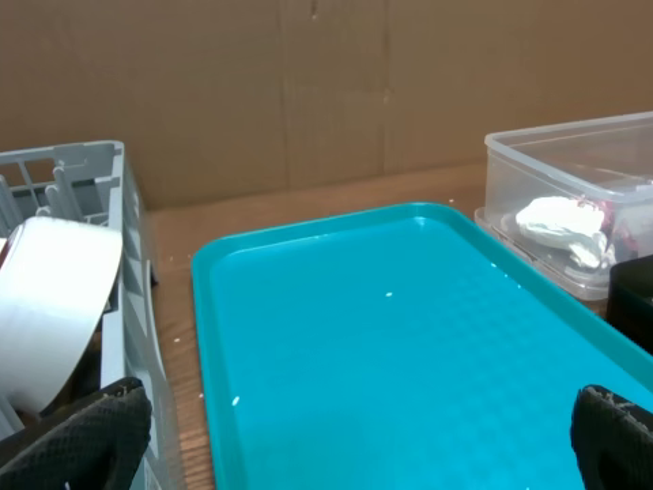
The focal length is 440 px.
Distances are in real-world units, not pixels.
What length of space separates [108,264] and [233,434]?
0.129 meters

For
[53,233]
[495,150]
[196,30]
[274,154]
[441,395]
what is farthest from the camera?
[274,154]

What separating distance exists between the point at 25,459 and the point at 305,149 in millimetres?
579

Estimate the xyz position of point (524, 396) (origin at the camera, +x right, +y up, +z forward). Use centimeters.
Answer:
(13.7, -10.5, 29.4)

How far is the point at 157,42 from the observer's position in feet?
1.671

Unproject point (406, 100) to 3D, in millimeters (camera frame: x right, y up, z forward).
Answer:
(115, 208, 626)

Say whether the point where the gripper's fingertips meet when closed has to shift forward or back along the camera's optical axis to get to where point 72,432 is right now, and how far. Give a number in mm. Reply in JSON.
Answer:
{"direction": "back", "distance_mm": 20}

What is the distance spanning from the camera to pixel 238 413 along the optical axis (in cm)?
30.1

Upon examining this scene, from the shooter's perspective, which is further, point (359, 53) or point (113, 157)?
point (359, 53)

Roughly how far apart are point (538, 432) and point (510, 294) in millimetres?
149

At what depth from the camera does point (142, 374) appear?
0.264 meters

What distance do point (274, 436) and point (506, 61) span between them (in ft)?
2.018

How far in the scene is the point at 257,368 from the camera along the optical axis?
0.335 meters

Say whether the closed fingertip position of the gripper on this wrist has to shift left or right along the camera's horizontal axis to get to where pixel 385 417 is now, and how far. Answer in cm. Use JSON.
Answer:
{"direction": "right", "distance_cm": 3.2}

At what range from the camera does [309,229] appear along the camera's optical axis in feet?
1.641

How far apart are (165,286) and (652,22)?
33.00 inches

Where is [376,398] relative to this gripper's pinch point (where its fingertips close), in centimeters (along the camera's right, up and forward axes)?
(2.7, -7.2, 20.7)

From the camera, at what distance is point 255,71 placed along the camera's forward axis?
552mm

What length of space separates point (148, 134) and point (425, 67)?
14.80 inches

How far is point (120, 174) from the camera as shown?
16.53 inches

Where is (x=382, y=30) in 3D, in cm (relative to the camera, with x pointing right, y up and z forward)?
(7.4, 27.9, 57.0)

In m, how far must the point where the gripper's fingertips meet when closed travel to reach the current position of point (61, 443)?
0.054

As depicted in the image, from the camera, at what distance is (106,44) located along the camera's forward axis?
49.8 cm

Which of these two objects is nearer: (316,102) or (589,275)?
(589,275)

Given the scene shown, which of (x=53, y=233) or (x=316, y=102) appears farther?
(x=316, y=102)

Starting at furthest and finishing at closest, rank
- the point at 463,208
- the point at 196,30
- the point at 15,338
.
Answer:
the point at 463,208 → the point at 196,30 → the point at 15,338

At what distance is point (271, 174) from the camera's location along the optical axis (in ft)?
2.052
